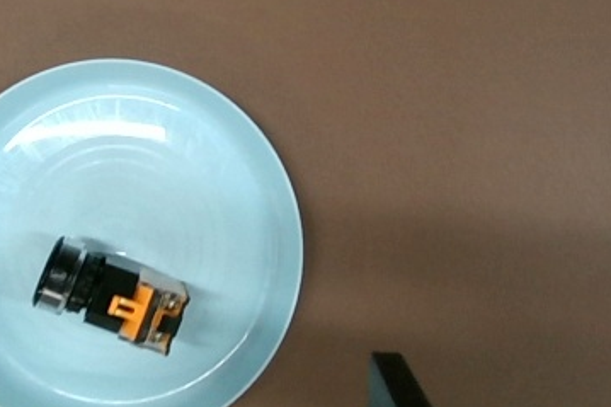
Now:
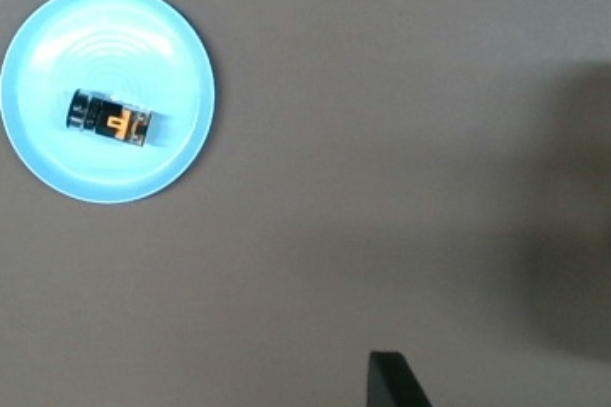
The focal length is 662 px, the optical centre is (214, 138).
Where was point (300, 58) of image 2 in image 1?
[447, 212]
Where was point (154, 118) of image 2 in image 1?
[192, 300]
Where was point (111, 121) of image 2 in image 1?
[116, 306]
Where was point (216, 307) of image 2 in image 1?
out of view
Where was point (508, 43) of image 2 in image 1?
out of view
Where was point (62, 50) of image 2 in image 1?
[41, 162]
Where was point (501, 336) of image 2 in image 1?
out of view
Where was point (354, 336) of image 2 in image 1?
out of view
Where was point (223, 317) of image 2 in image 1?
out of view
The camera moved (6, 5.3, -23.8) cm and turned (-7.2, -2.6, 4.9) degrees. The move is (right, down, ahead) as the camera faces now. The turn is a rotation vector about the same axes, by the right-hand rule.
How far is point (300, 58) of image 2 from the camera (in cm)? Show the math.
Match in image 1: (447, 212)
Lens distortion: small
Corrected for the turn = (447, 212) rotated by (7.2, 2.6, -4.9) degrees = (482, 107)
Shift in x = 482 - 300 = 182 px
Pixels from centre = 482 - 214 = 268 px
Depth = (focal length · move right - pixels from centre · move ahead) / shift = (662 · 6 - 268 · (-23.8)) / 182 = (3972 - (-6378.4)) / 182 = 10350.4 / 182 = 56.9 cm
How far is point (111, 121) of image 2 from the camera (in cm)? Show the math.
Match in image 1: (116, 306)
Lens distortion: small
Corrected for the turn = (116, 306) rotated by (7.2, 2.6, -4.9) degrees = (159, 225)
Shift in y = 225 - 121 = 104 px
Pixels from centre = 225 - 138 = 87 px
Depth = (focal length · move down - pixels from centre · move ahead) / shift = (662 · 5.3 - 87 · (-23.8)) / 104 = (3508.6 - (-2070.6)) / 104 = 5579.2 / 104 = 53.6 cm
